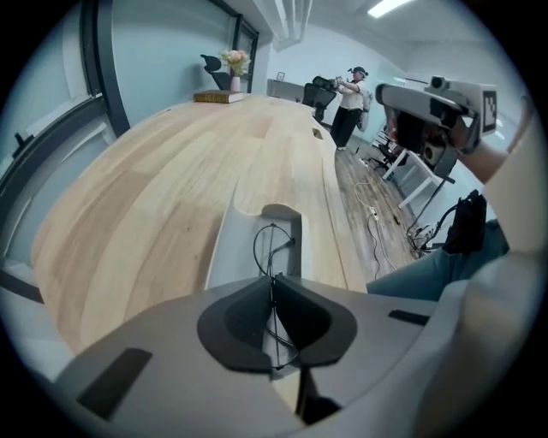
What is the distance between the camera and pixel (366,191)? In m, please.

1.519 m.

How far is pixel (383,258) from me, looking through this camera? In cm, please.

97.1 cm.

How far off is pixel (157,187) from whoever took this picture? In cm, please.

16.1 cm.

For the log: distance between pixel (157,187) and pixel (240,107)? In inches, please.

20.8 in.

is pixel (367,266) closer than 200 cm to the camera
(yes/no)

Yes.

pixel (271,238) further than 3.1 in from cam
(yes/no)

Yes.

